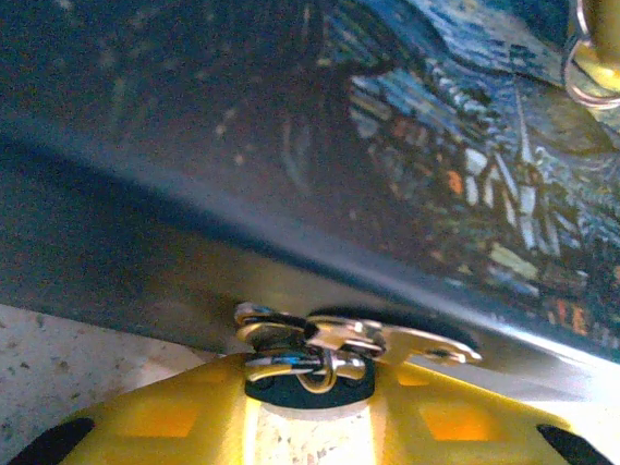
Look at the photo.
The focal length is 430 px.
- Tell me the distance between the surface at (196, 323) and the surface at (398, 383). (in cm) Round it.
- 4cm
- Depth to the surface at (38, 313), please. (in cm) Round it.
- 8cm
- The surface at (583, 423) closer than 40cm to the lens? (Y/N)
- Y
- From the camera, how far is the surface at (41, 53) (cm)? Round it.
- 4cm
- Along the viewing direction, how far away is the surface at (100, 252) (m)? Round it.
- 0.05m
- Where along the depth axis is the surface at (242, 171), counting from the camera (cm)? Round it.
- 5cm
